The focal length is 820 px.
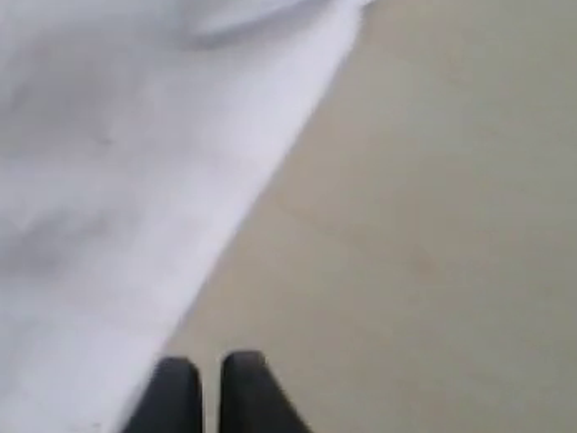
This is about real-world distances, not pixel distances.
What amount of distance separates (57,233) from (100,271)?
0.084 feet

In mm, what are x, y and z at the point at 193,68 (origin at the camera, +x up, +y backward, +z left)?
(52, -287, 34)

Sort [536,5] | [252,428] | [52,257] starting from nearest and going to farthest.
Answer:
[252,428]
[536,5]
[52,257]

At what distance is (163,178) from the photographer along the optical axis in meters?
0.284

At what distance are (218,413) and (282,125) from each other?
168mm

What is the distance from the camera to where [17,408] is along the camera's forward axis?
0.950ft

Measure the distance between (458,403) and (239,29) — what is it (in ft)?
0.463

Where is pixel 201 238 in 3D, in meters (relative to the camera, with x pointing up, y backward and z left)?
(-0.007, -0.272, 0.029)

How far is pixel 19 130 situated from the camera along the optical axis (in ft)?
1.032

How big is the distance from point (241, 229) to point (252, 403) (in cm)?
17.5

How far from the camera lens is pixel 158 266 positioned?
0.279m

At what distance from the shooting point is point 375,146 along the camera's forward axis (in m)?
0.261

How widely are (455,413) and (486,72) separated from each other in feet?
0.329

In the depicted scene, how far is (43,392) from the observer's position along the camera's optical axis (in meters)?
0.288

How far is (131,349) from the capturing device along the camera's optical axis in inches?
10.99

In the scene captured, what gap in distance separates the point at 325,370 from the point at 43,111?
0.490ft

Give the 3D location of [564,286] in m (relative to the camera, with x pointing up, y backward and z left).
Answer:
(-0.019, -0.235, -0.075)

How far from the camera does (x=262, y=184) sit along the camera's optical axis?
0.866 ft

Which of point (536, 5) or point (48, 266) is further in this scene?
point (48, 266)

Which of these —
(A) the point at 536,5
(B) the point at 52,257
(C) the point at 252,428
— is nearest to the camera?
(C) the point at 252,428

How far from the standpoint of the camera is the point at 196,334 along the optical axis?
27.3 cm

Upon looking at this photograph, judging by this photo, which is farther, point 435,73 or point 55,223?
point 55,223

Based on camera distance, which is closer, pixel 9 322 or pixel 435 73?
pixel 435 73
